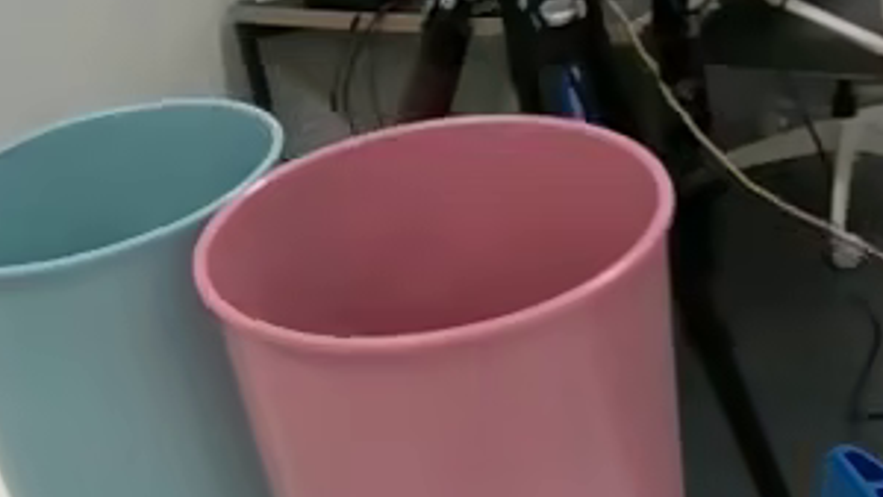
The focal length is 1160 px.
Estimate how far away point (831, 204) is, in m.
2.372
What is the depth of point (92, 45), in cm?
185.2
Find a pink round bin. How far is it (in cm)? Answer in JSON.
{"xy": [463, 466], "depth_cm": 34.5}
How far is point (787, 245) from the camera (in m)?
2.369
